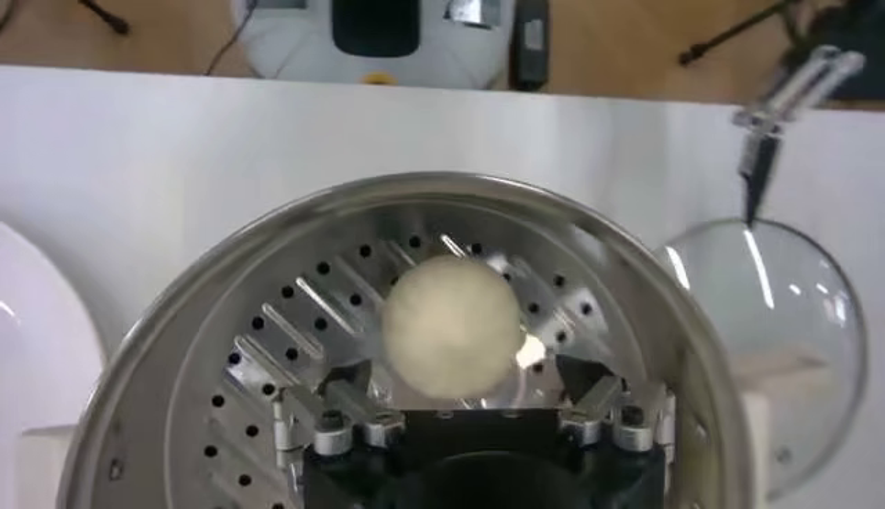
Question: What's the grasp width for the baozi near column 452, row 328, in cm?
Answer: 7.3cm

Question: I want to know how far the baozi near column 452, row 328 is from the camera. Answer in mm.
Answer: 213mm

